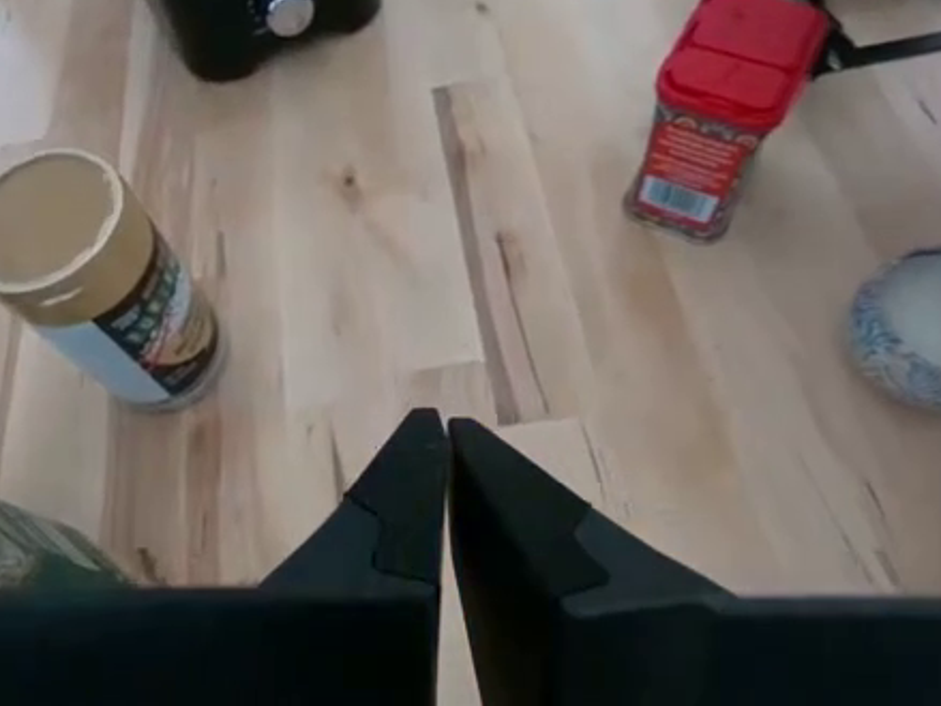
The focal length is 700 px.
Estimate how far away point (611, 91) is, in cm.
36.2
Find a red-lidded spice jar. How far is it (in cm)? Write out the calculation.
Position in the image: (742, 61)
Edge pixels: (658, 78), (764, 134)
Apparent size = sqrt((764 - 658)^2 + (134 - 78)^2) = 120 px
Actual size: about 4.3 cm
Depth = focal length * actual size / apparent size = 700 * 4.3 / 120 = 25.1 cm
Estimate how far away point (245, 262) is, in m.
0.343
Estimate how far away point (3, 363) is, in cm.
33.4
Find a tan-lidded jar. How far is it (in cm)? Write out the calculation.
Position in the image: (65, 254)
Edge pixels: (51, 343), (151, 219)
Apparent size = sqrt((151 - 51)^2 + (343 - 219)^2) = 159 px
Actual size: about 5.5 cm
Depth = focal length * actual size / apparent size = 700 * 5.5 / 159 = 24.2 cm
